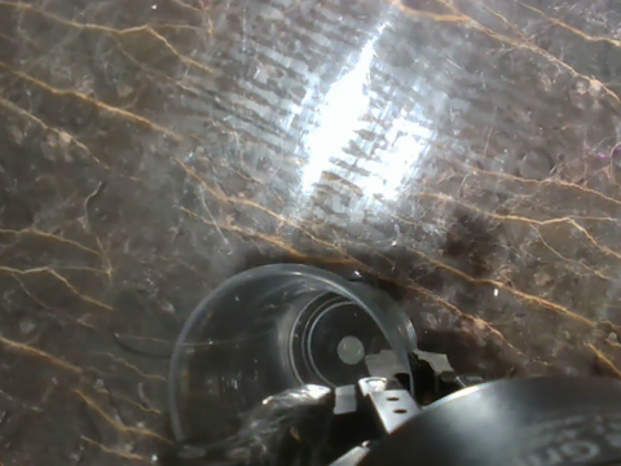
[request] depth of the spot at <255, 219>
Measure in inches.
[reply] approximately 13.1 in
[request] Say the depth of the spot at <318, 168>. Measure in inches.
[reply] approximately 13.0 in
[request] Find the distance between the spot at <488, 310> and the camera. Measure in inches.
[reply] approximately 13.2 in
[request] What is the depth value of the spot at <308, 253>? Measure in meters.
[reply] approximately 0.334 m
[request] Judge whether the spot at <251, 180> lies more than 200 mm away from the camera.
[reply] yes
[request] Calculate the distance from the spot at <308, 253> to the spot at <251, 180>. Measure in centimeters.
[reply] approximately 5.2 cm
